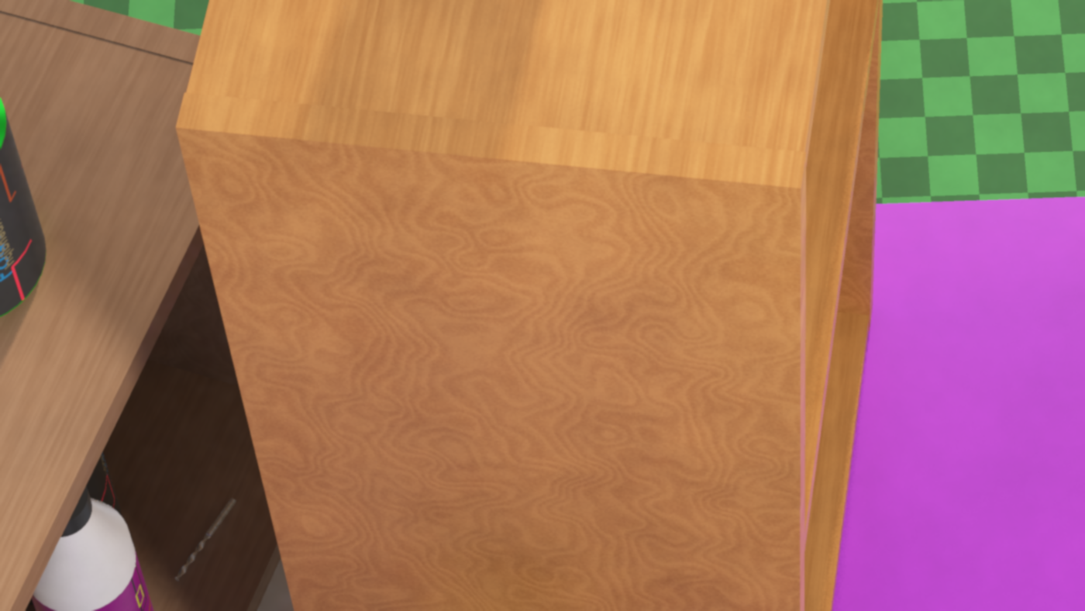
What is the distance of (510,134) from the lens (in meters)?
1.366

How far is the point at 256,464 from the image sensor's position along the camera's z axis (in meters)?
1.983

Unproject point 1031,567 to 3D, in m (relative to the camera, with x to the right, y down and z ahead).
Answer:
(0.255, 0.137, 1.942)

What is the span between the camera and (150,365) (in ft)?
6.627

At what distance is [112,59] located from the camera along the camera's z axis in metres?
1.753

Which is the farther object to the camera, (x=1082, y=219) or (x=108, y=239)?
(x=1082, y=219)

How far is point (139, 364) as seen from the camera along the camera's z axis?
5.490 feet

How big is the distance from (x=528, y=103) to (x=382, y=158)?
5.7cm

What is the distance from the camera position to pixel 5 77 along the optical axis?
175.1cm

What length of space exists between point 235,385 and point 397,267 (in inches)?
23.14

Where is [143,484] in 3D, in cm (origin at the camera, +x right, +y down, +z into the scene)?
(-21.2, 9.5, 198.1)

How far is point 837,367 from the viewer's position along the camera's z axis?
78.50 inches

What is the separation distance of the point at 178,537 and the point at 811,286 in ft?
1.459

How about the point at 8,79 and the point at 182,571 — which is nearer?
the point at 8,79

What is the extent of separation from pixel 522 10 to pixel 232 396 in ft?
2.133

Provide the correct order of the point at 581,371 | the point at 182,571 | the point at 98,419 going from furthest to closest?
the point at 182,571 → the point at 98,419 → the point at 581,371

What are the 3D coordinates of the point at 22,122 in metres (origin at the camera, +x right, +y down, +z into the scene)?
(-0.242, -0.085, 1.737)

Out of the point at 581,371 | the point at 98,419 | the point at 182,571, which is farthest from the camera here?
the point at 182,571

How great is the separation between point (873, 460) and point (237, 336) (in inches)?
22.50

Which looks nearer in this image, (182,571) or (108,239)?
(108,239)

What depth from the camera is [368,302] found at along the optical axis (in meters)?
1.460

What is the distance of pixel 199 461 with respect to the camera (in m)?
1.986

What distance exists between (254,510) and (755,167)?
67.6cm
